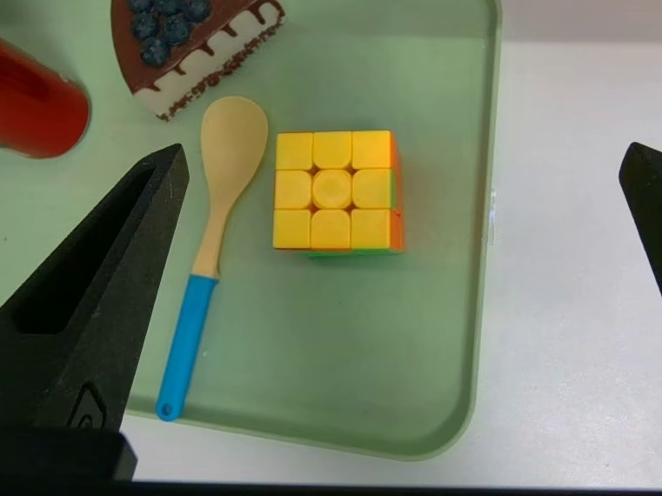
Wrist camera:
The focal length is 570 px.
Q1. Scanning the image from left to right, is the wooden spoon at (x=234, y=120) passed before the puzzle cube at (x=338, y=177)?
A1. yes

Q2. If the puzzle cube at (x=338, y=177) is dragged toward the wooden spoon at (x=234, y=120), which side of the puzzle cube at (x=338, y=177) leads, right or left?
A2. left

